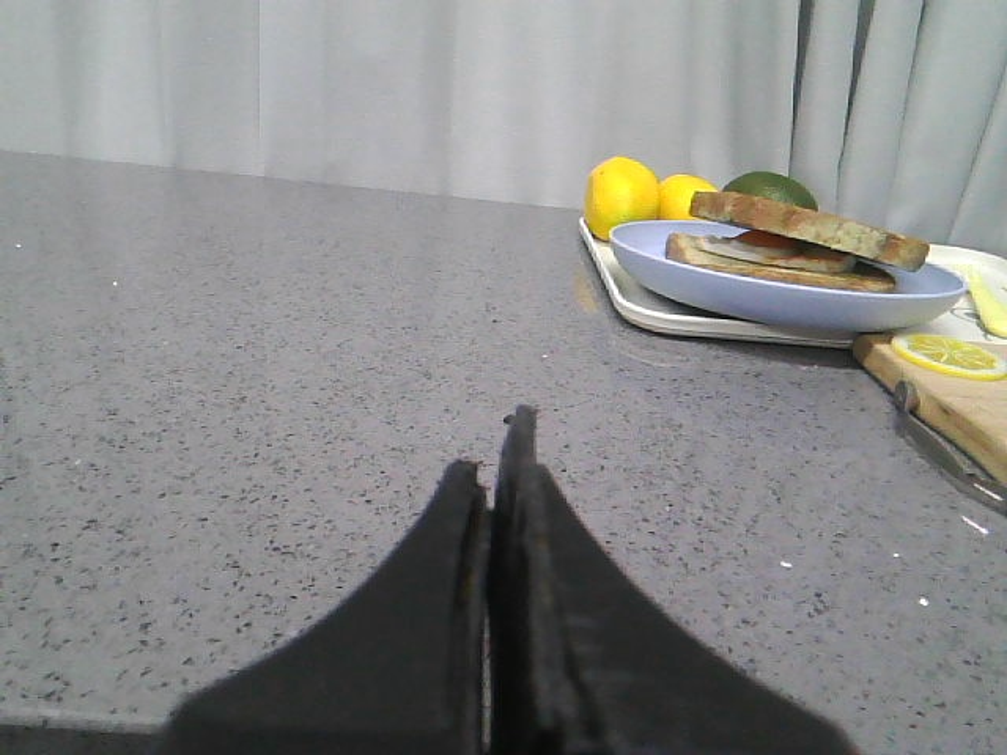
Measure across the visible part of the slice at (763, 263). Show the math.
Physical size ≈ 15.5 cm
Edges: (666, 247), (894, 286)
Size in pixels = √((894 − 666)² + (286 − 247)²) = 231 px
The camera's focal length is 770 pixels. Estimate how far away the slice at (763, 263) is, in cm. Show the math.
Distance from the camera = focal length × physical size / size in pixels = 770 × 15.5 / 231 = 51.7 cm
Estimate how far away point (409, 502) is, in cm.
27.9
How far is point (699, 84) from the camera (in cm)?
74.1
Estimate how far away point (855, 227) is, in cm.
47.6
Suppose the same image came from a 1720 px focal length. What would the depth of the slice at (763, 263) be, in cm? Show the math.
Distance from the camera = focal length × physical size / size in pixels = 1720 × 15.5 / 231 = 115.4 cm
